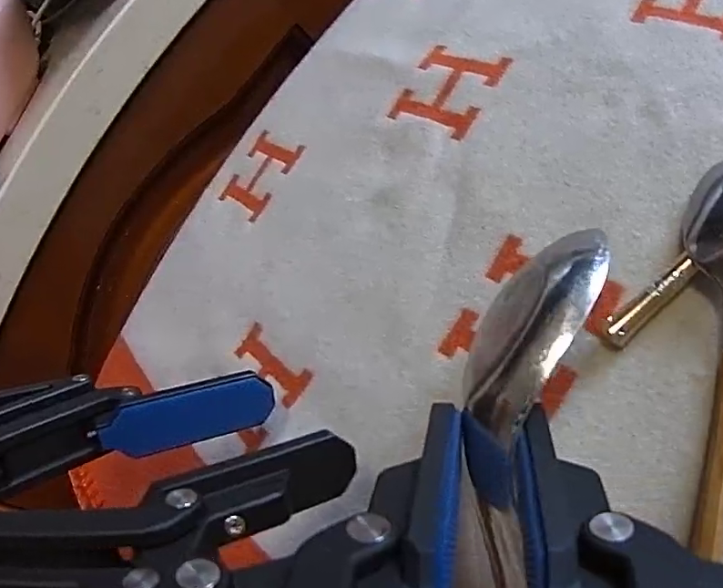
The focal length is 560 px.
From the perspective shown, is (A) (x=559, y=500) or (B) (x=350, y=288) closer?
(A) (x=559, y=500)

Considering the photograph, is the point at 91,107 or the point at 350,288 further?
the point at 91,107

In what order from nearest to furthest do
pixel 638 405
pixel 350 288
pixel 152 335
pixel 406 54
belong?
pixel 638 405 → pixel 350 288 → pixel 406 54 → pixel 152 335

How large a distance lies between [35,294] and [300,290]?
0.224 metres

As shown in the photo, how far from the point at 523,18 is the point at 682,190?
0.119 meters

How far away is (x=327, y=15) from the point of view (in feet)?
1.238

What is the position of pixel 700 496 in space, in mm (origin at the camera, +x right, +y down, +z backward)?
(81, 52, -112)

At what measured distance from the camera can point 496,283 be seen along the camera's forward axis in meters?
0.174

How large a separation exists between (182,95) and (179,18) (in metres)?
0.056

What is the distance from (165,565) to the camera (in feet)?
0.243

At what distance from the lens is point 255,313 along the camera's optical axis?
0.239 m

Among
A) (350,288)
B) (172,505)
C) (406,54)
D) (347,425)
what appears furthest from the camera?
(406,54)

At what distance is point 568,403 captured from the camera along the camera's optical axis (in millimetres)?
145

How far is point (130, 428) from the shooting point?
0.162 meters

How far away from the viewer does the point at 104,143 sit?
0.321m

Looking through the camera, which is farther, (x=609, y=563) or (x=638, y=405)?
(x=638, y=405)

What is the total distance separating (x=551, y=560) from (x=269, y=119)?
11.00 inches

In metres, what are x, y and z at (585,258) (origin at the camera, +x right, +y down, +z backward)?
(0.047, -0.007, -0.111)

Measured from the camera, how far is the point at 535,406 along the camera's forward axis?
0.114m

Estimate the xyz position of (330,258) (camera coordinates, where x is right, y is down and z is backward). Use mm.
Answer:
(-12, -14, -225)

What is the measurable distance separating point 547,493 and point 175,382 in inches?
8.30

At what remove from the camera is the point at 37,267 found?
325 mm

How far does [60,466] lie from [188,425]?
4.6 cm
